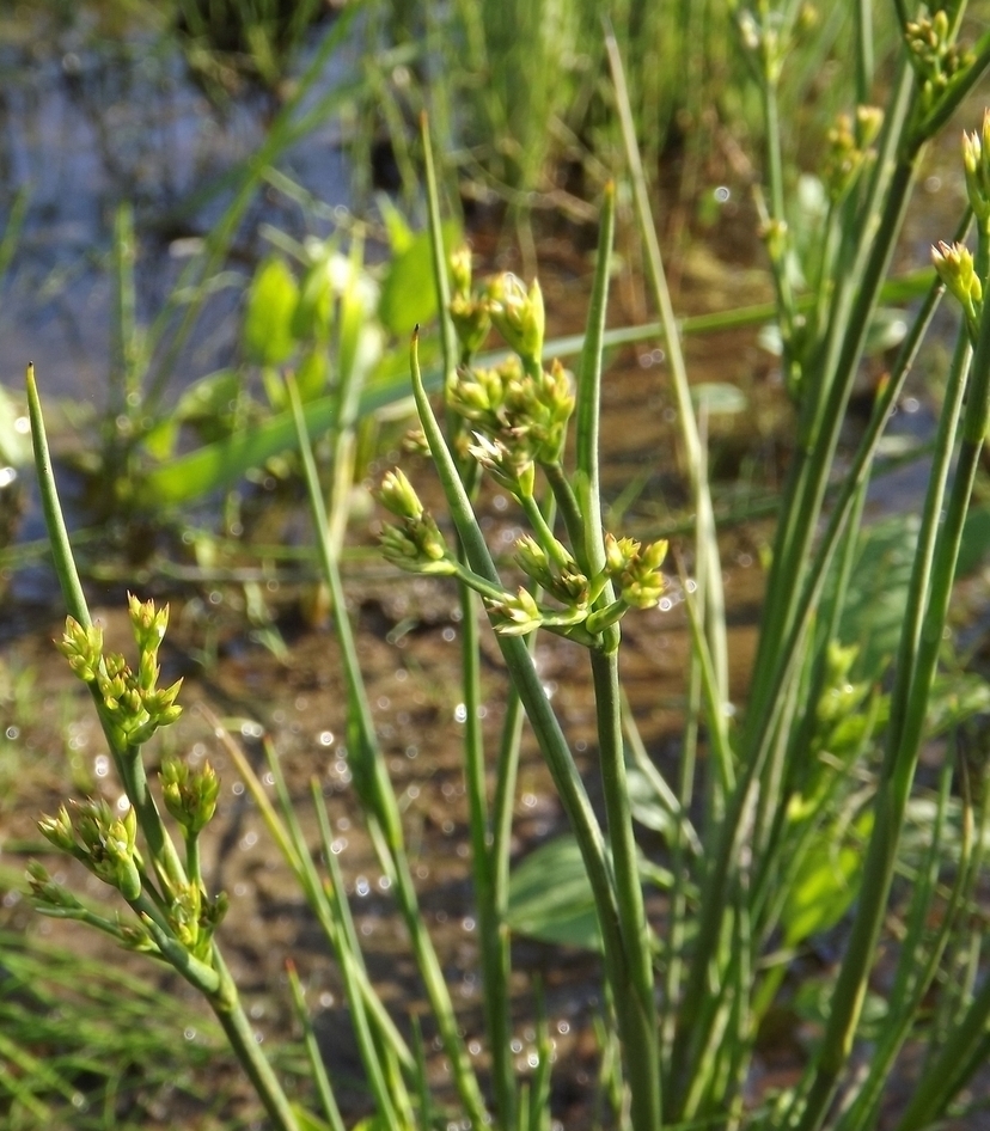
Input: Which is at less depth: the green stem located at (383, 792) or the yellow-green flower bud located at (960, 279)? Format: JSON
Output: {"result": "yellow-green flower bud"}
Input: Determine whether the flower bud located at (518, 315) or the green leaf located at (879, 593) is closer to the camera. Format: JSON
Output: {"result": "flower bud"}
